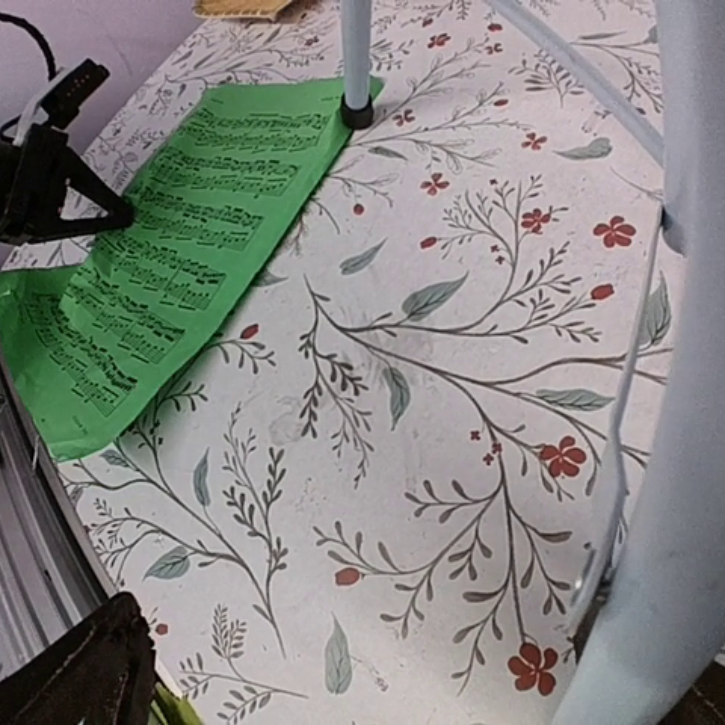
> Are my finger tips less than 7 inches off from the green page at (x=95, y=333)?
no
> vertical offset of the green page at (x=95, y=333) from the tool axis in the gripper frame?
down: 1.4 inches
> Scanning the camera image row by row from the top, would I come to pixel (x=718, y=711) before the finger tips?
no
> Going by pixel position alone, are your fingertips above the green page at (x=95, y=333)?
no
